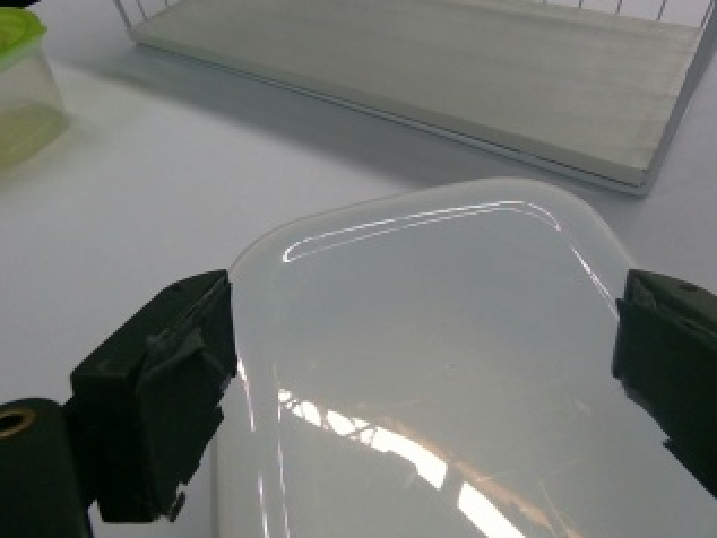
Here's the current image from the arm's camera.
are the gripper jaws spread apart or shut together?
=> spread apart
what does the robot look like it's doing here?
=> It seems to be grasping or placing a translucent plastic container.
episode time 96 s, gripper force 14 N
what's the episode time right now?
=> 96 s
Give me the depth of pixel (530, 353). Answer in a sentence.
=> Measured from the camera, pixel (530, 353) is 18.8 cm away.
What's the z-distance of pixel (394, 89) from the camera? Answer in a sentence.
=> The camera is separated from pixel (394, 89) by 28.9 cm.
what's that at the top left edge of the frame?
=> clear container with a green lid
